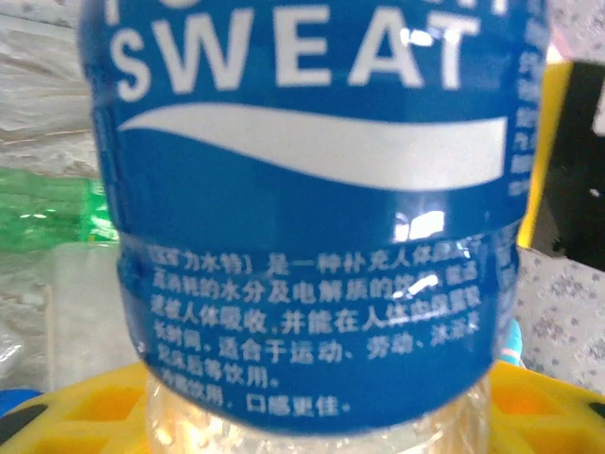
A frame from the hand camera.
For point column 586, row 363 versus point column 530, row 409, the deeper object is point column 586, row 363.
Measured in 3D, the distance from point column 118, row 144 to point column 217, row 244 is 0.02 m.
Point column 35, row 282 appears at a camera distance of 0.28 m.
In camera coordinates, point column 43, row 82 has a depth of 0.36 m.
Seen from the camera, point column 0, row 235 lies at a depth of 0.25 m.
Measured from the camera, point column 217, row 244 is 0.05 m away.
